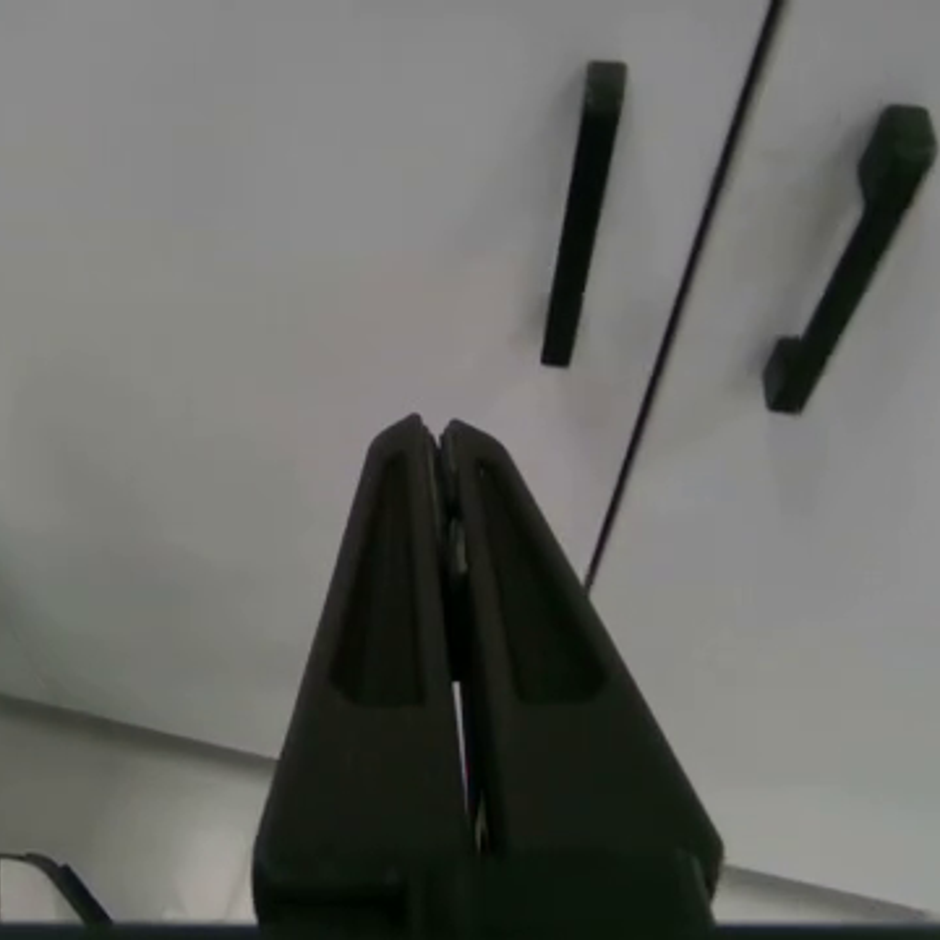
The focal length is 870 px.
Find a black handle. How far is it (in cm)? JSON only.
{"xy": [899, 152], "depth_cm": 20.3}
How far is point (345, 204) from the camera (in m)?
0.279
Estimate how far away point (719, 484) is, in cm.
32.6
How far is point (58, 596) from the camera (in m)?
0.555
